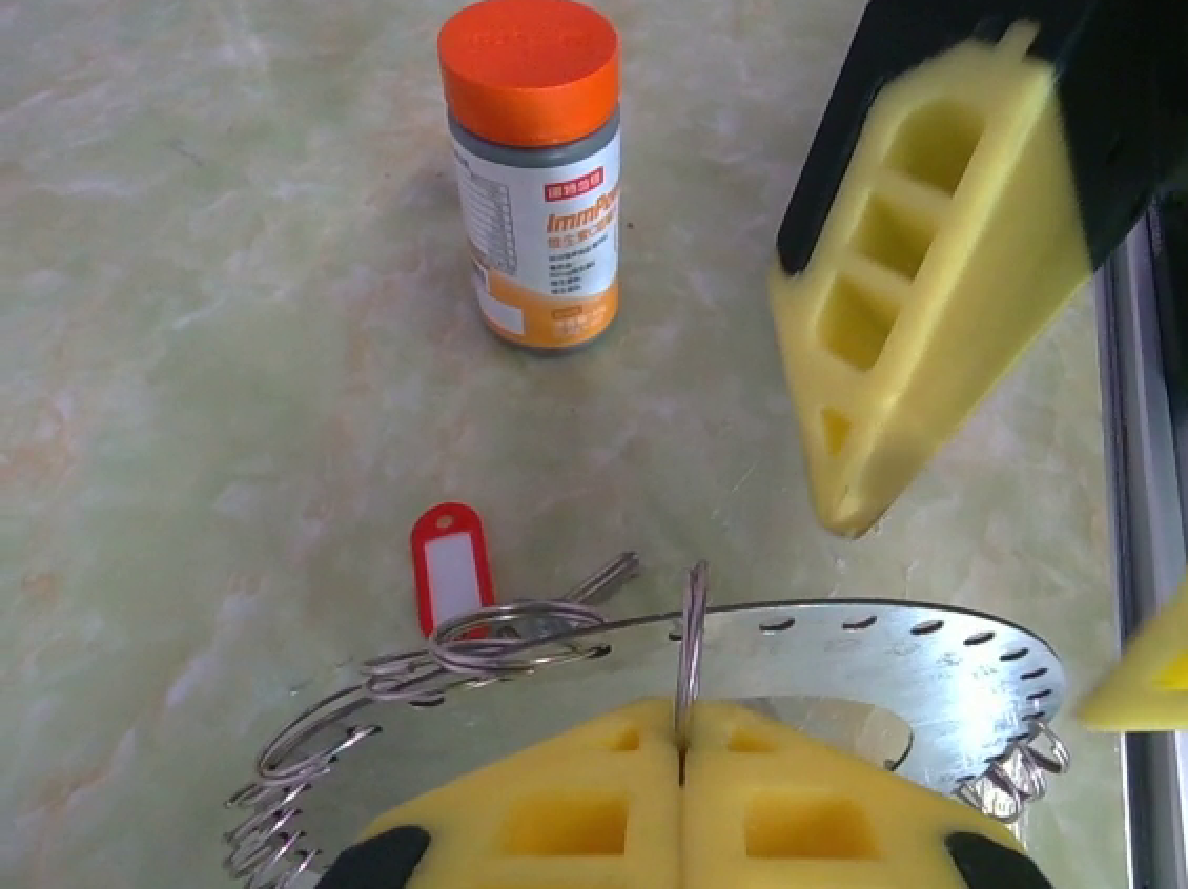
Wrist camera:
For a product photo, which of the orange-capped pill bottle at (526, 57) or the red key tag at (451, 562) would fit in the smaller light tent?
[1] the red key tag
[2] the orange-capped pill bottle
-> 1
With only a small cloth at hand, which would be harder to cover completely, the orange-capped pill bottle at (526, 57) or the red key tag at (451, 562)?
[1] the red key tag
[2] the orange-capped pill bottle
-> 2
